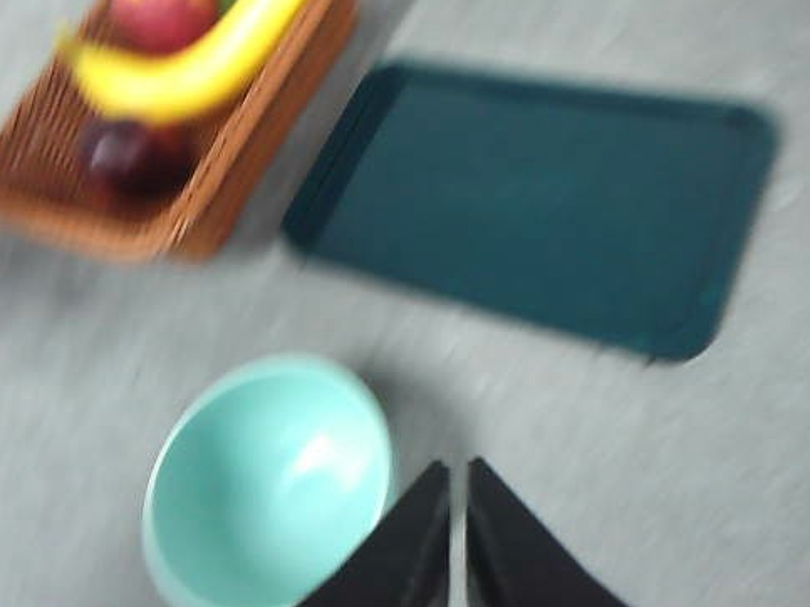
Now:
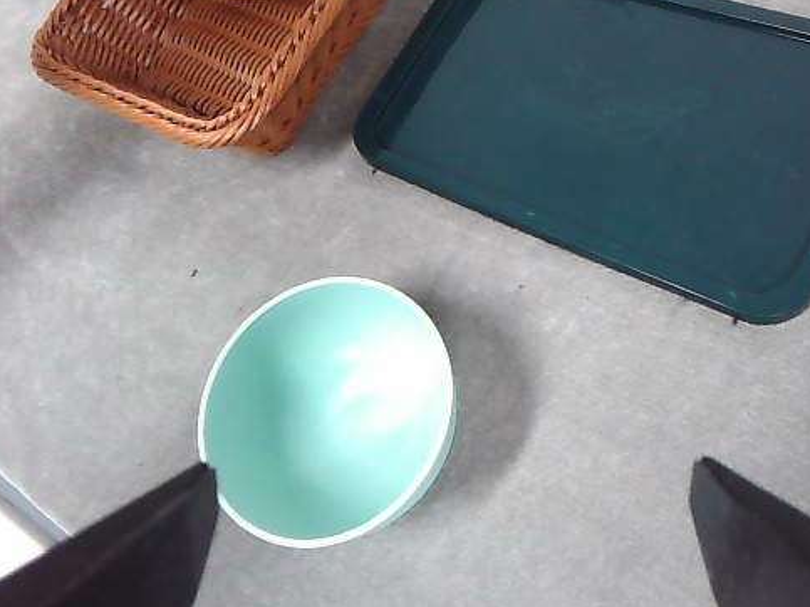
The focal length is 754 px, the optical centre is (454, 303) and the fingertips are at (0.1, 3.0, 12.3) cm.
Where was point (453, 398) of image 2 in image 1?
[393, 466]
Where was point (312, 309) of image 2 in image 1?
[251, 400]
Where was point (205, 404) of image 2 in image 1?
[150, 501]
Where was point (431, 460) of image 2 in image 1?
[374, 525]
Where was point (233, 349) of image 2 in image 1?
[174, 446]
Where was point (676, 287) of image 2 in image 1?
[592, 339]
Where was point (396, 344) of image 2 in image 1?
[334, 423]
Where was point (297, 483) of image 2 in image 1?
[249, 564]
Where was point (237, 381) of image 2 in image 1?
[181, 476]
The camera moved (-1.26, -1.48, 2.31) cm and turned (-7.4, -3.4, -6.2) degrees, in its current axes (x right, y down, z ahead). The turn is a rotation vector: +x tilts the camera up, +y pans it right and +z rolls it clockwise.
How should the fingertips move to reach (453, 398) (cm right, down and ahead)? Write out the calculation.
Same point in image 1: (393, 466)
Lens distortion: small
Without the rotation = (393, 466) rotated by (7.4, 3.4, 6.2) degrees = (427, 361)
Parallax in y = 361 - 398 = -37 px
Pixels from centre = 361 - 303 = 58 px
Depth = (focal length · move down - pixels from centre · move ahead) / parallax = (754 · (-1.48) - 58 · 2.31) / (-37) = (-1115.92 - 133.98) / (-37) = -1249.9 / (-37) = 33.8 cm
Right of the camera = (x - centre x) · depth / focal length = (453 - 454) · 33.8 / 754 = 0.0 cm
Down from the camera = (y - centre y) · depth / focal length = (398 - 303) · 33.8 / 754 = 4.3 cm
Offset = (right, down, depth) - fingertips = (0.0, 4.3, 33.8) - (0.1, 3.0, 12.3) = (-0.1, 1.3, 21.5) cm
Between the fingers? no
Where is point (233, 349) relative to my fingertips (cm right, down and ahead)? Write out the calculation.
Same point in image 1: (174, 446)
Lens distortion: small
Without the rotation = (174, 446) rotated by (7.4, 3.4, 6.2) degrees = (219, 318)
Parallax in y = 318 - 349 = -31 px
Pixels from centre = 318 - 303 = 15 px
Depth = (focal length · move down - pixels from centre · move ahead) / parallax = (754 · (-1.48) - 15 · 2.31) / (-31) = (-1115.92 - 34.65) / (-31) = -1150.57 / (-31) = 37.1 cm
Right of the camera = (x - centre x) · depth / focal length = (233 - 454) · 37.1 / 754 = -10.9 cm
Down from the camera = (y - centre y) · depth / focal length = (349 - 303) · 37.1 / 754 = 2.3 cm
Offset = (right, down, depth) - fingertips = (-10.9, 2.3, 37.1) - (0.1, 3.0, 12.3) = (-11.0, -0.7, 24.8) cm
Between the fingers? no
